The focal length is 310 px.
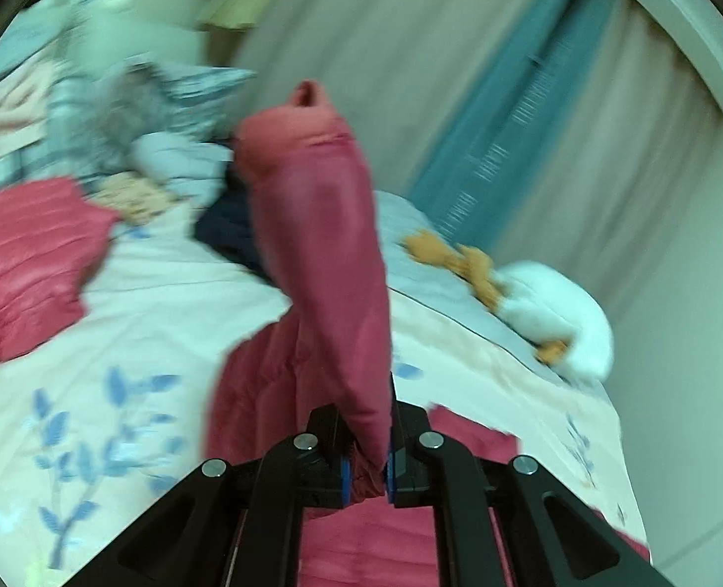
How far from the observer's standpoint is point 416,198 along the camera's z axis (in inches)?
47.38

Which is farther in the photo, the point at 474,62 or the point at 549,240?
the point at 549,240

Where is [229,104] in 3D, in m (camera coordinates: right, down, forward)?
(-0.468, -0.671, 0.859)

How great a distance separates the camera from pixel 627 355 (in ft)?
3.387

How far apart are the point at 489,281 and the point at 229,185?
705 mm

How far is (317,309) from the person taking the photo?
0.064 meters

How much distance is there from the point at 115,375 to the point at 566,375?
94.7cm

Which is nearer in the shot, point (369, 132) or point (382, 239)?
point (382, 239)

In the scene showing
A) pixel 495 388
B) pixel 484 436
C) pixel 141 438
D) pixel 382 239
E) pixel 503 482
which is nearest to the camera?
pixel 503 482

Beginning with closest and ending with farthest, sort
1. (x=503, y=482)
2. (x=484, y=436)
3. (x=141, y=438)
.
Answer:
(x=503, y=482) < (x=141, y=438) < (x=484, y=436)

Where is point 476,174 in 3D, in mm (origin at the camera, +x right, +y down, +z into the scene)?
(464, -491, 1120)

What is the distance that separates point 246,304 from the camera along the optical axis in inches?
18.53

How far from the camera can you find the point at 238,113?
1111 millimetres

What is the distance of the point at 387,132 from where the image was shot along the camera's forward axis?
1.103 meters

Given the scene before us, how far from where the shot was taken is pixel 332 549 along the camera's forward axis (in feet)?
0.682

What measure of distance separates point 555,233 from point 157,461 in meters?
1.455

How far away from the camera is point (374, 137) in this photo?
112.0 cm

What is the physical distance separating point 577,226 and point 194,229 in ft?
4.634

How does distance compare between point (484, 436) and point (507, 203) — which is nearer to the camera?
point (484, 436)

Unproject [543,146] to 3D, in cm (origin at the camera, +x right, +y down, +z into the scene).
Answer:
(72.6, -60.4, 96.9)

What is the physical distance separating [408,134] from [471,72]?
0.385 meters

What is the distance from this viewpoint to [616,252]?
106.6 centimetres

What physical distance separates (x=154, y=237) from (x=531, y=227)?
1.314m
